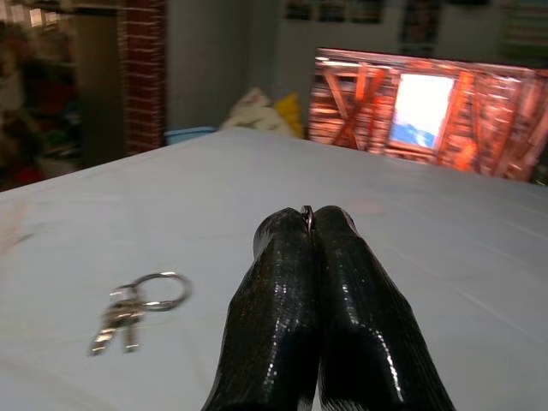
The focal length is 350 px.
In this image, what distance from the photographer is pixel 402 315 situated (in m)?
0.06

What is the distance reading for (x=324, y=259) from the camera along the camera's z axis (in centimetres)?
7.1

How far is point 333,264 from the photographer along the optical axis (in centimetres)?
6.8

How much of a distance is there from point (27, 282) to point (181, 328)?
0.12m

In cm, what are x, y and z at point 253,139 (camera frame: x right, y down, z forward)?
(-3.7, -14.2, 80.2)

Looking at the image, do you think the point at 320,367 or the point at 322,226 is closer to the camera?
the point at 320,367

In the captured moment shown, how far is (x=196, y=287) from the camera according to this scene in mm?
256

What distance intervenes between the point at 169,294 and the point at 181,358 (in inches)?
2.25

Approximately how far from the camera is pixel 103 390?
0.17m

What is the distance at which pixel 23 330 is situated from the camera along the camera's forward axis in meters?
0.21

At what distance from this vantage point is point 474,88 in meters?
1.13

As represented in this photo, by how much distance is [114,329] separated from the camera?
0.21 metres

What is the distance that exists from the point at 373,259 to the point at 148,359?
0.17 metres

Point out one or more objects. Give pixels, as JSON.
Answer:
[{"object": "desk", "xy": [446, 257]}, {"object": "window", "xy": [424, 107]}]

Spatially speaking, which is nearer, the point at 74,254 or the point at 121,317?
the point at 121,317

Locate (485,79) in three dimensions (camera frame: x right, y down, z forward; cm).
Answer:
(69.7, -39.1, 111.0)

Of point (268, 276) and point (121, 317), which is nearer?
point (268, 276)

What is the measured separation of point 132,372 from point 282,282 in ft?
0.54
